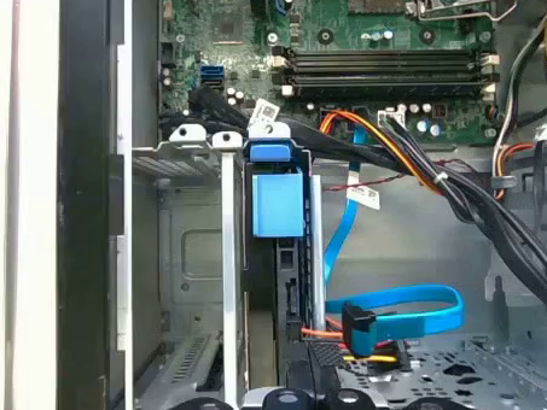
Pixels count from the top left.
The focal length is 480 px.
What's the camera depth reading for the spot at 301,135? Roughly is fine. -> That's 27 centimeters.
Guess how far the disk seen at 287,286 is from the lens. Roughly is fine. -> I'd say 20 centimeters.
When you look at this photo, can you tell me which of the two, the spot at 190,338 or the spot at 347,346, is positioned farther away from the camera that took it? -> That would be the spot at 190,338.
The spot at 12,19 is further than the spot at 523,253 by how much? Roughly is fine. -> Around 12 centimeters deeper.
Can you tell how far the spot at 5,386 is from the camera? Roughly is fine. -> It's about 35 centimeters away.
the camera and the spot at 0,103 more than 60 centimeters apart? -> no
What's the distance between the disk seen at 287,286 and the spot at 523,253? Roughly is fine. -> They're about 13 centimeters apart.
